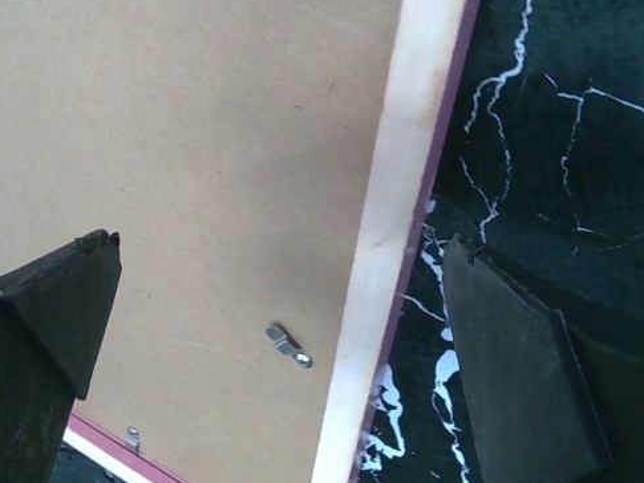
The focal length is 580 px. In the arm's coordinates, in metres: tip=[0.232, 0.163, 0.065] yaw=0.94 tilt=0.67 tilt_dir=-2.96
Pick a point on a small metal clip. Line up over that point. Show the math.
Small metal clip: at (287, 346)
Going straight down, the gripper lands at: (349, 181)
Gap right in the image ≈ -0.024 m
Gap up in the image ≈ -0.077 m
Image right, in the arm's axes = (cos(yaw), sin(yaw)) = (cos(0.94), sin(0.94)) = (0.590, 0.808)
Image up, in the arm's axes = (-sin(yaw), cos(yaw)) = (-0.808, 0.590)
Move = gap right × image right + gap up × image up = -0.024 × (0.590, 0.808) + (-0.077) × (-0.808, 0.590) = (0.048, -0.065) m
New position = tip + move = (0.232, 0.163) + (0.048, -0.065) = (0.280, 0.098) m
Length of the move = √(0.048² + (-0.065)²) = 0.081 m
Lined up already (within 0.02 m)? 0.081 ≥ 0.02, so no
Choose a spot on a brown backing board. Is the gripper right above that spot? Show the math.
Brown backing board: at (64, 59)
Going straight down, the gripper lands at: (349, 181)
Gap right in the image ≈ -0.122 m
Gap up in the image ≈ 0.028 m
Image right, in the arm's axes = (cos(yaw), sin(yaw)) = (cos(0.94), sin(0.94)) = (0.590, 0.808)
Image up, in the arm's axes = (-sin(yaw), cos(yaw)) = (-0.808, 0.590)
Move = gap right × image right + gap up × image up = -0.122 × (0.590, 0.808) + 0.028 × (-0.808, 0.590) = (-0.095, -0.082) m
New position = tip + move = (0.232, 0.163) + (-0.095, -0.082) = (0.137, 0.081) m
Length of the move = √((-0.095)² + (-0.082)²) = 0.125 m
Lined up (within 0.02 m)? 0.125 ≥ 0.02, so no
